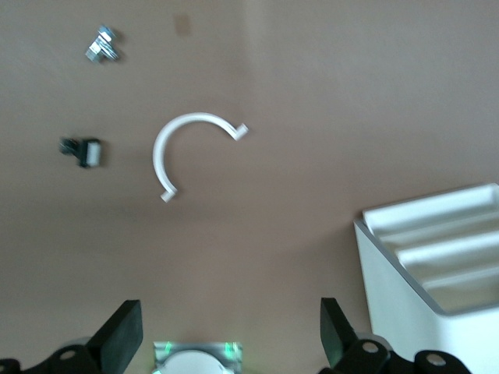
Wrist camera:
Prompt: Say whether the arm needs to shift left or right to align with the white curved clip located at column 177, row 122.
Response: left

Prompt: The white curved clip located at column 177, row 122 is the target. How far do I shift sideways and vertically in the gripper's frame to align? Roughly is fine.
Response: Shift 5 inches to the left and 6 inches up.

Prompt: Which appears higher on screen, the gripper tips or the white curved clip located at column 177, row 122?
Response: The white curved clip located at column 177, row 122 is higher in the image.

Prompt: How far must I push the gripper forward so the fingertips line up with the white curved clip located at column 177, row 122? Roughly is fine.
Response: Roughly 15 inches ahead of the tips.

